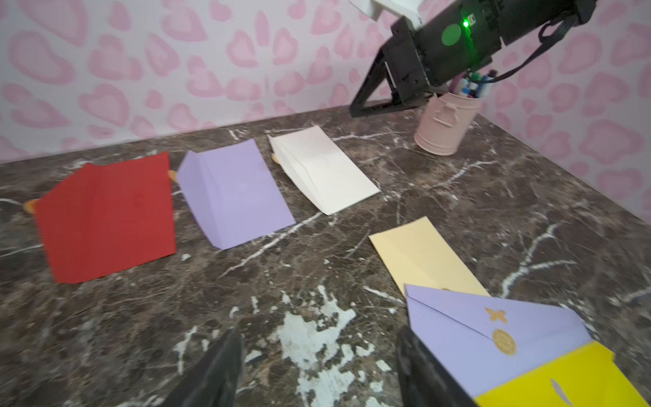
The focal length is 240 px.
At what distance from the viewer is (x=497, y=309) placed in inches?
11.92

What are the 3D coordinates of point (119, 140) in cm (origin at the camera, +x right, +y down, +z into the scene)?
(-40.2, -11.5, 44.6)

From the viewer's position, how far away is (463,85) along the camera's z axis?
16.46 inches

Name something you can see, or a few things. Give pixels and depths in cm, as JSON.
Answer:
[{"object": "stickered purple envelope", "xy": [462, 338], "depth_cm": 27.6}]

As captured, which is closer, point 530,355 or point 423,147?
point 530,355

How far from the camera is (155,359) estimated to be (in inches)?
9.28

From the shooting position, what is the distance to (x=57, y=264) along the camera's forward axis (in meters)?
0.27

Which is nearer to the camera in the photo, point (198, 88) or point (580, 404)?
point (580, 404)

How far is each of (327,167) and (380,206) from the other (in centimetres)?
12.3

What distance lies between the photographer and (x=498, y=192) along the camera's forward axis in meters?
0.45

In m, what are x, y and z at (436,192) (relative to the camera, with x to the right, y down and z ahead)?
(0.199, -0.018, 0.432)

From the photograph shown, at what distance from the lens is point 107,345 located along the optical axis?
239 mm

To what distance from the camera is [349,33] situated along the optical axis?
0.53 meters

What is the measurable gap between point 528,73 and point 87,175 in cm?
94.9

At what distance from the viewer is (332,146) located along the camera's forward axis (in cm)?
49.0

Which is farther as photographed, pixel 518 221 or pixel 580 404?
pixel 518 221

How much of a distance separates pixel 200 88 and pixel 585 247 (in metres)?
0.72

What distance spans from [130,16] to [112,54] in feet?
0.21
